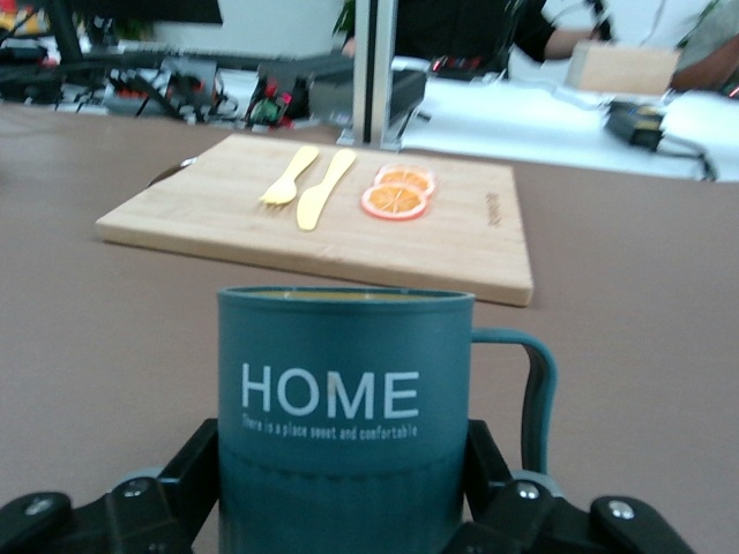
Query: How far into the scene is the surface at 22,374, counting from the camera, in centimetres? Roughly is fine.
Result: about 23 cm
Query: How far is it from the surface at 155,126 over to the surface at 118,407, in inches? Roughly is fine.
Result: about 20 in
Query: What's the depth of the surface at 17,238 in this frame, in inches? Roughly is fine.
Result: about 14 in
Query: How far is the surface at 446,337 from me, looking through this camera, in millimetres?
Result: about 110 mm
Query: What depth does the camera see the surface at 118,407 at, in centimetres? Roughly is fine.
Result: about 22 cm
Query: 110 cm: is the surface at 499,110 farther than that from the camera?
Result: no
